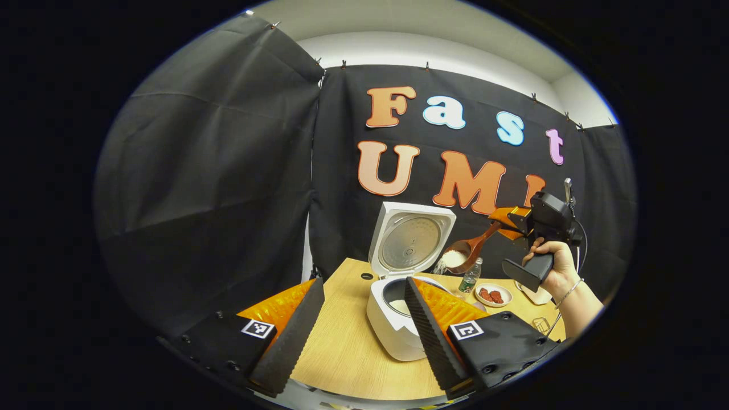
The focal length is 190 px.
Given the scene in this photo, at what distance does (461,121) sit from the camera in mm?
764

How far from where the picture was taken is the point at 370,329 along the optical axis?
42.8 centimetres

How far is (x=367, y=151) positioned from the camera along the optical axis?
927 mm

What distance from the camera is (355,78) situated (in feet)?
2.83

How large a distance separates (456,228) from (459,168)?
1.138 feet

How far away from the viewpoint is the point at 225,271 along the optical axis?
20.21 inches

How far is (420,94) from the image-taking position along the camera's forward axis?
2.601 feet

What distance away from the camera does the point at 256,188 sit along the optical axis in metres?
0.65

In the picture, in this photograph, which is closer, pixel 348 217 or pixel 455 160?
pixel 455 160

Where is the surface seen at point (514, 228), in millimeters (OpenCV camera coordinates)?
(270, 44, 245)

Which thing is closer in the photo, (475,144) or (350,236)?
(475,144)

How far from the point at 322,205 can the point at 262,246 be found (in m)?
0.46

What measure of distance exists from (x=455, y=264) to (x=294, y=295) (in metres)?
0.35

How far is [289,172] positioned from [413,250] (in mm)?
699

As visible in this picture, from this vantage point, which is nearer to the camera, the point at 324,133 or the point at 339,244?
the point at 324,133

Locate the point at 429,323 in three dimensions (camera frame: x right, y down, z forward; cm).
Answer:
(3.7, 7.5, 7.8)

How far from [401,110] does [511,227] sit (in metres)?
0.86

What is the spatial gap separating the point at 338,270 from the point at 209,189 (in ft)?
2.19

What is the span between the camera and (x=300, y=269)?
1074mm

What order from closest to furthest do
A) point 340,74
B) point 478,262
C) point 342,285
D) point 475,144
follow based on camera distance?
point 478,262 → point 342,285 → point 475,144 → point 340,74

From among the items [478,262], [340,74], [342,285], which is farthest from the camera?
[340,74]

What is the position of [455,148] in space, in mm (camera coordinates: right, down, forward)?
(464, -335, 797)

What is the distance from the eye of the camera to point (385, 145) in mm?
895
